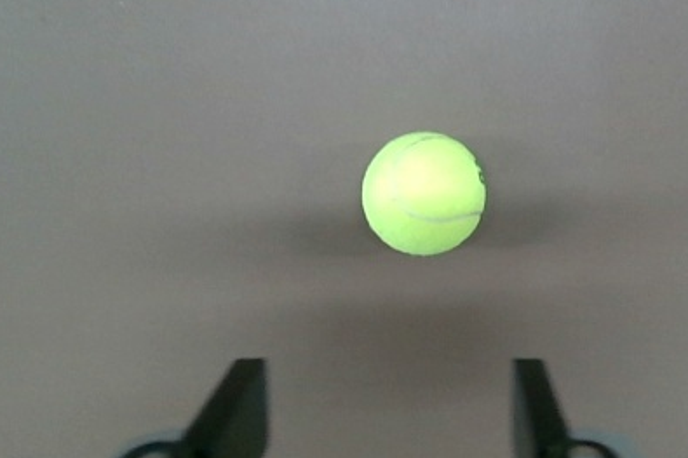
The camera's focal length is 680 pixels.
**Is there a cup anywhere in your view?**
No, I don't see a cup in view.

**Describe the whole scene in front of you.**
A bright yellow-green tennis ball rests on a plain grey surface, with soft shadows around it. The two dark fingers of my gripper show at the bottom of the view, spread apart with nothing between them.

**How far left/right, up/down and in/out from the fingertips is the ball at (x=425, y=194)? No need to be exact. Reply in plain English.**
Move the gripper 8 mm right, 14 mm up and 192 mm forward.

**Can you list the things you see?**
I see a yellow-green tennis ball on a plain grey surface, and the two dark fingers of my gripper.

